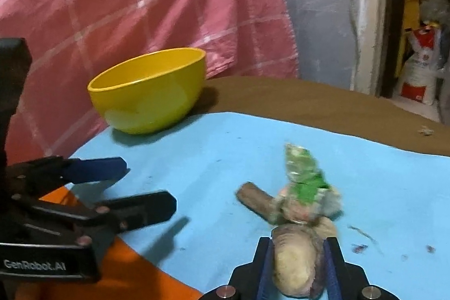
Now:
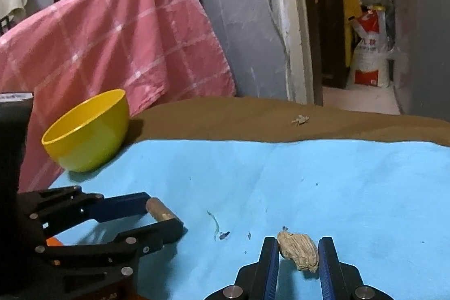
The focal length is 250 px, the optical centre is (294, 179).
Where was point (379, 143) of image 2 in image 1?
out of view
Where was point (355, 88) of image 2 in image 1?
[401, 100]
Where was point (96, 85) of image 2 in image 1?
[160, 39]
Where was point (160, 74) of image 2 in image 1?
[231, 44]
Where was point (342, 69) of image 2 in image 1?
[391, 78]
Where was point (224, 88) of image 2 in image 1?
[288, 75]
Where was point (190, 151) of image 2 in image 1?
[299, 138]
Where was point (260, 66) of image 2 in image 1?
[328, 60]
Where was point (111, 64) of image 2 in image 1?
[180, 21]
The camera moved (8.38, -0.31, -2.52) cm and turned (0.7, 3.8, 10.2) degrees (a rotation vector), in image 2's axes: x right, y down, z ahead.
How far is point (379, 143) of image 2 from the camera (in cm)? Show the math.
Same point in image 1: out of view, so can't triangulate
Depth ≈ 17.6 cm
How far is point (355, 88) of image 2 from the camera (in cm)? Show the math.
Same point in image 1: (401, 100)
Lens distortion: too large to triangulate
Depth ≈ 140.2 cm
